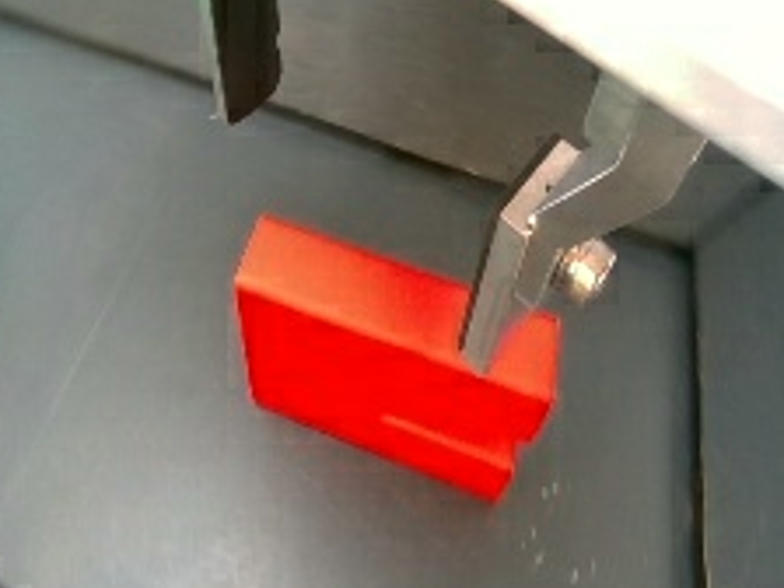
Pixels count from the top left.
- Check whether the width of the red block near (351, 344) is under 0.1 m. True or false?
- True.
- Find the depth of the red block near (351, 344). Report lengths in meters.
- Approximately 0.173 m.
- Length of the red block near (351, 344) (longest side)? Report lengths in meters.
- Approximately 0.098 m.
